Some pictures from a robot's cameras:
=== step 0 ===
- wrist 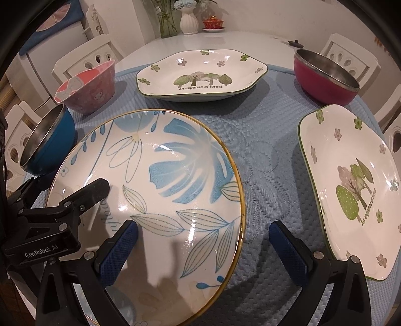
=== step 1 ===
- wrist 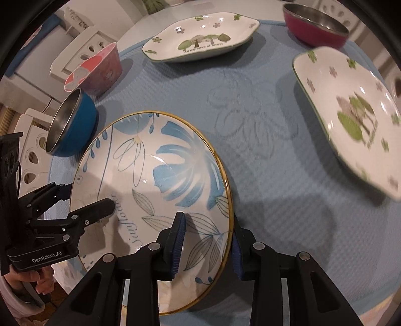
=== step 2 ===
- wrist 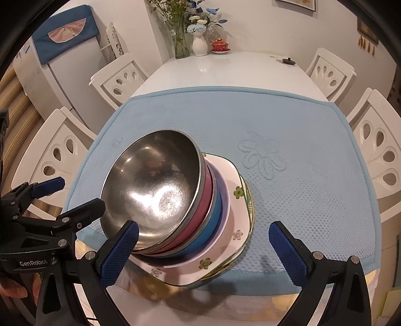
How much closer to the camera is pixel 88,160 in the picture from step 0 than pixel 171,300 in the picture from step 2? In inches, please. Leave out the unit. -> 0.8
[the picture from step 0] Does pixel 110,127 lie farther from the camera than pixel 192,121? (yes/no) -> yes
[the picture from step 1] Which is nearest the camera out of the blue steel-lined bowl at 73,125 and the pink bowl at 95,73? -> blue steel-lined bowl
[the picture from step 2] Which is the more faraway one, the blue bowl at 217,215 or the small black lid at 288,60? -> small black lid
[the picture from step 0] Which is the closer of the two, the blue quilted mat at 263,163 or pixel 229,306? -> pixel 229,306
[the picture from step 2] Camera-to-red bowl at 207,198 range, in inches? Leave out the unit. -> 4.5
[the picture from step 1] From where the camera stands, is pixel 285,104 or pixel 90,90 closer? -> pixel 285,104
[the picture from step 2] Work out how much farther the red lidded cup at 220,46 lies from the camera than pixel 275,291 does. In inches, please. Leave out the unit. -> 18.3
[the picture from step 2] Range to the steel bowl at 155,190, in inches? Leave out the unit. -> 6.4
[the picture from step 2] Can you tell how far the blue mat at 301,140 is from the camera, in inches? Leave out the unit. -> 10.1
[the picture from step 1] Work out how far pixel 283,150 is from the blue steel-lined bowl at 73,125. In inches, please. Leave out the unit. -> 9.5
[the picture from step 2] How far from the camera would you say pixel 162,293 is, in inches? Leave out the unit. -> 6.4
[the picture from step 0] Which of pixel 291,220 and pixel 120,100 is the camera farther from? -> pixel 120,100
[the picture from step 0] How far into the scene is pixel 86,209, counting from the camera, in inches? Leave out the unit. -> 4.0
